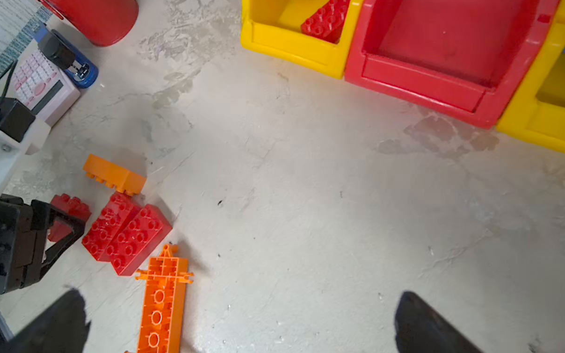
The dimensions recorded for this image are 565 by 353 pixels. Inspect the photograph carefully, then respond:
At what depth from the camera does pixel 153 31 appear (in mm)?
412

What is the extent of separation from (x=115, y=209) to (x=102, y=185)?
0.056 meters

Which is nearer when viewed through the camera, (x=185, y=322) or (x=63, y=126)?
(x=185, y=322)

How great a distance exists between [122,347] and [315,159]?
25.5 cm

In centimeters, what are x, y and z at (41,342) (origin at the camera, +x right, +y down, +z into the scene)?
(-5.8, 3.7, 7.3)

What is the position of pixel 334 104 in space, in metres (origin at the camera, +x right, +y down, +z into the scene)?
(0.051, -0.072, 0.331)

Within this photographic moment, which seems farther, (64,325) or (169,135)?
(169,135)

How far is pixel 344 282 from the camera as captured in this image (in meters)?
0.288

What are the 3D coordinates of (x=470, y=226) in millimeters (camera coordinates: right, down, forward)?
(147, 35, 281)

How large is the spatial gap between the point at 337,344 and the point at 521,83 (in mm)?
226

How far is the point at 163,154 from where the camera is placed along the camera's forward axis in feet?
1.165

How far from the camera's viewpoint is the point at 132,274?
0.322m

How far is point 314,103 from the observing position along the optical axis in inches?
13.22

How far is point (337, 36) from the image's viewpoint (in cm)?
33.5

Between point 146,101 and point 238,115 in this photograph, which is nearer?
point 238,115

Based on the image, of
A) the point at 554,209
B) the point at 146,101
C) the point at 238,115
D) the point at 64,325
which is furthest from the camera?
the point at 146,101

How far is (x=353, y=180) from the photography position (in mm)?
308

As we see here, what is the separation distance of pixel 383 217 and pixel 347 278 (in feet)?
0.190

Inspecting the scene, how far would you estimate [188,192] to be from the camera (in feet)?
1.108

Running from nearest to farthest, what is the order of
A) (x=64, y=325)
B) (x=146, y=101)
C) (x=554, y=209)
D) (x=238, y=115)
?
(x=64, y=325) → (x=554, y=209) → (x=238, y=115) → (x=146, y=101)

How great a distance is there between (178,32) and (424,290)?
0.388 m

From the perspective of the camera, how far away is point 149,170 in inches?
13.93

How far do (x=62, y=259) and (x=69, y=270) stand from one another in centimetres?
1.8
